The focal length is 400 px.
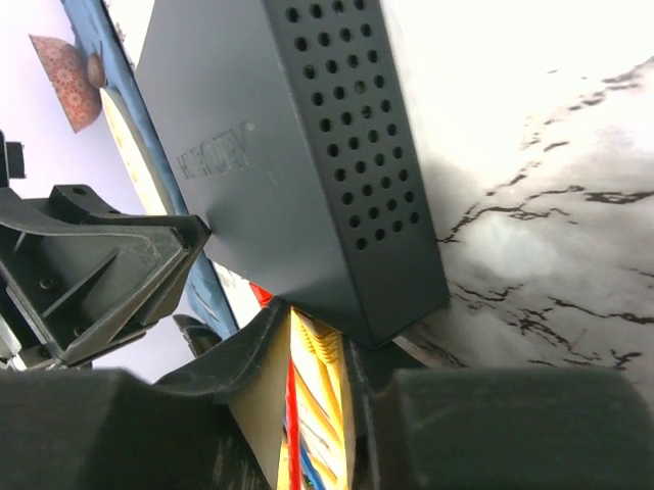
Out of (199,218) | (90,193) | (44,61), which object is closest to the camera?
(199,218)

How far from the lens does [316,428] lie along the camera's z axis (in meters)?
0.279

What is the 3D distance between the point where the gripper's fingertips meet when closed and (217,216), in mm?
53

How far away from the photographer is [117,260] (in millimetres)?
183

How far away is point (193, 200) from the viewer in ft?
0.622

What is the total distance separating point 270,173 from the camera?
0.314 feet

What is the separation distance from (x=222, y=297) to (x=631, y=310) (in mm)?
354

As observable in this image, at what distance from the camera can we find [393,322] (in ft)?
0.295

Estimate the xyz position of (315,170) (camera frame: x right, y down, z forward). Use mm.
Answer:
(-3, -15, 77)

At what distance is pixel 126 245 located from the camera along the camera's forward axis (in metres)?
0.180

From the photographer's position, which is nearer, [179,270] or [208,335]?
[179,270]

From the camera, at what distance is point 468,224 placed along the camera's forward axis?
8.4cm

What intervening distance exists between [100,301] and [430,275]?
16.5 cm

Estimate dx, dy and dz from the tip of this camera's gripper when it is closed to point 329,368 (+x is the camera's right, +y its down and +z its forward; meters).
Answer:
(0.006, 0.028, 0.009)

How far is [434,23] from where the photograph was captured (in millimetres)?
71

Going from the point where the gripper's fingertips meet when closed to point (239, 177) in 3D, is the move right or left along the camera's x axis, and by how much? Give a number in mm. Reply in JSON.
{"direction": "left", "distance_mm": 20}

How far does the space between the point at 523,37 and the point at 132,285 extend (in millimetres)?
178

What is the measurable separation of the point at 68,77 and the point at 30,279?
38.2 cm

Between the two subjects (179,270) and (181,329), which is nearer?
(179,270)

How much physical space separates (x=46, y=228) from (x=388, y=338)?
7.12 inches

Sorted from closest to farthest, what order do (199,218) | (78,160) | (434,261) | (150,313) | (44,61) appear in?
1. (434,261)
2. (199,218)
3. (150,313)
4. (44,61)
5. (78,160)

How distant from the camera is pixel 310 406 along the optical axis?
26.2 cm

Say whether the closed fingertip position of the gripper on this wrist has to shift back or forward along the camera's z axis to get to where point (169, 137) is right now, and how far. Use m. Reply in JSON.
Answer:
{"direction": "forward", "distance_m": 0.031}

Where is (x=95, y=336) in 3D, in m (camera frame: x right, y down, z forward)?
(-0.109, 0.042, 0.185)

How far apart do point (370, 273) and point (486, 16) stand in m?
0.050

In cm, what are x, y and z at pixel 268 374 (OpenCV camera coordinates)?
(-1.4, 2.9, 9.0)
